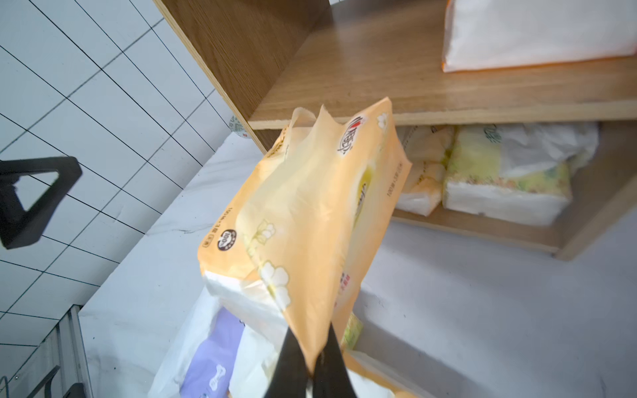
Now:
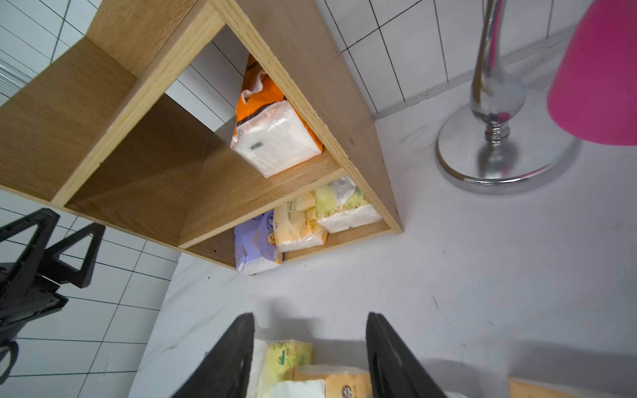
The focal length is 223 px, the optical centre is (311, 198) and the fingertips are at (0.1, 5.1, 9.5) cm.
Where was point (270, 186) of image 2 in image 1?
[436, 87]
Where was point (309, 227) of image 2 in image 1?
[426, 184]
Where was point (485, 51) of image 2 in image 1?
out of view
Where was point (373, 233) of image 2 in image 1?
[516, 238]
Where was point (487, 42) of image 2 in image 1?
out of view
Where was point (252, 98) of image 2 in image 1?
out of view
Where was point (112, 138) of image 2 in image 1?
out of view
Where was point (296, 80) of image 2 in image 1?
out of view
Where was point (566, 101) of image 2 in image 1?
out of view
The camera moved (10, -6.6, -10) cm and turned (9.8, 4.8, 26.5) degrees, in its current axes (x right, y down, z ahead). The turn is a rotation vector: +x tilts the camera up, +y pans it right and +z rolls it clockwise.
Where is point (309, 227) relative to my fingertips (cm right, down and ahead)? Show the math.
Same point in image 1: (426, 184)
Lens distortion: small
Corrected for the turn = (426, 184) rotated by (-9.8, -4.8, -26.5) degrees = (394, 177)
Disparity in x = 394 - 309 = 85 px
Pixels from centre = 394 - 311 = 83 px
Depth = (focal length * move right - pixels from centre * move ahead) / disparity = (223 * 10 - 83 * (-10)) / 85 = (2230 - (-830)) / 85 = 3060 / 85 = 36.0 cm
Right of the camera ~ -0.3 cm
Down from the camera ~ 4.2 cm
From the fingertips = (right, down, depth) - fingertips = (-0.3, 4.2, 36.0) - (0.1, 5.1, 9.5) = (-0.4, -0.9, 26.5) cm
Would the fingertips close on that exact spot? no
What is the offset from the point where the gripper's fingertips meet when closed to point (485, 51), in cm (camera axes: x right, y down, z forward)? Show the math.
Same point in image 1: out of view, so can't triangulate
Depth ~ 20.7 cm
Right of the camera ~ 16.2 cm
Down from the camera ~ -12.8 cm
From the fingertips = (right, down, depth) - fingertips = (16.2, -12.8, 20.7) - (0.1, 5.1, 9.5) = (16.1, -17.9, 11.2) cm
Would the fingertips close on that exact spot? no
